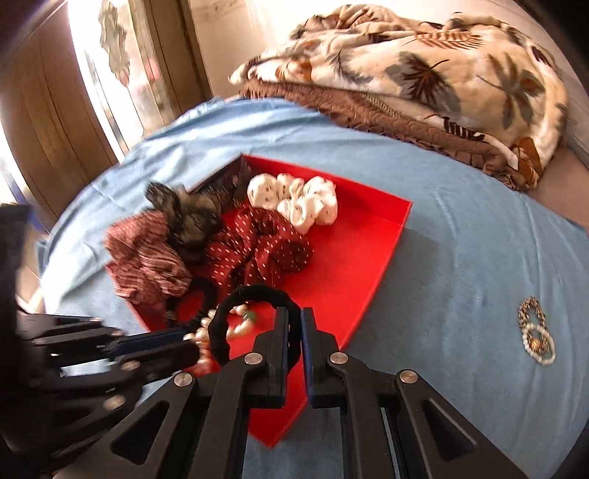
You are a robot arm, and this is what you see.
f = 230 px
Prompt: quick q: the surface at 286,278 under 0.1 metres from the cam? Answer yes or no.
Response: no

Prompt: Tell me how far into the scene the surface at 364,386 sits, measured from the camera. (in m)
Response: 0.064

Prompt: Estimate, in the real 3D scene, the distance from the surface at 269,96 to the surface at 393,164. (in m)
Response: 0.442

Prompt: What depth does the camera see the surface at 327,104 at in m?
Response: 0.431

Prompt: How much distance lies between the surface at 326,424 and the surface at 286,278, point to point in m?
Response: 0.125

Prompt: Give the depth of the surface at 393,164 relative to the camera. (in m)
Response: 0.306

Prompt: How far is the surface at 269,96 beyond the surface at 326,424 as seen from the camera in m?
Response: 0.409

Prompt: What distance separates the surface at 240,333 from the camera in m?
Response: 0.168

